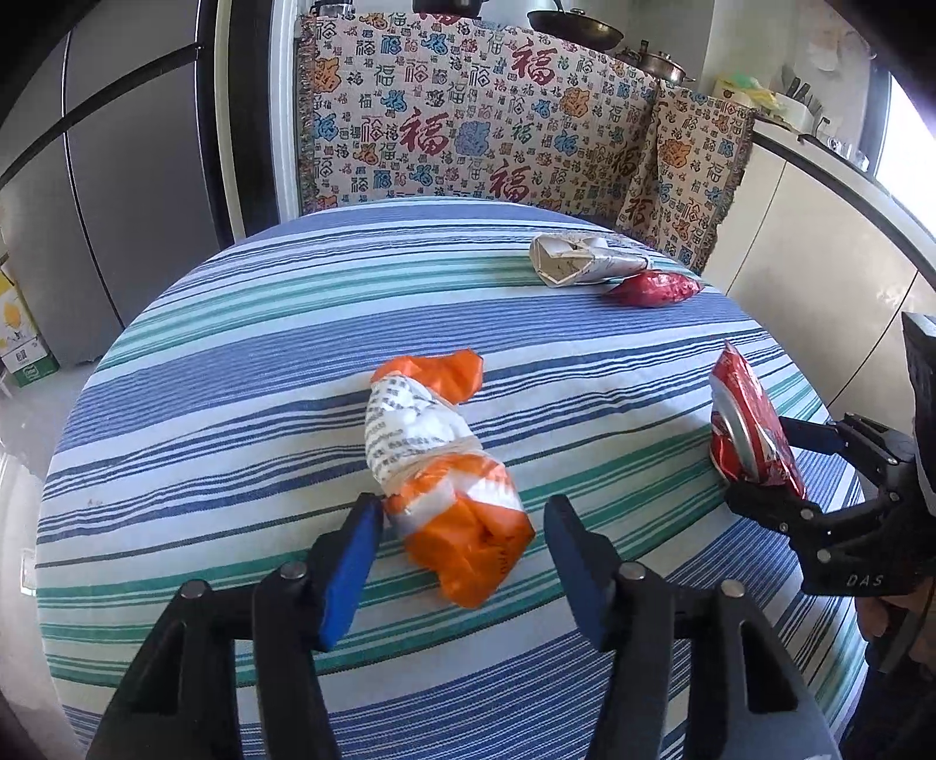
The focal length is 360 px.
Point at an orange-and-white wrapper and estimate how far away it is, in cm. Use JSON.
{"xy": [453, 505], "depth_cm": 11.1}
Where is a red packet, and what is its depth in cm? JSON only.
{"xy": [749, 442], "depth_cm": 13.4}
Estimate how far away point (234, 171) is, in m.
0.539
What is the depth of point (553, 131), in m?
0.711
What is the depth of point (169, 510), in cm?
11.5
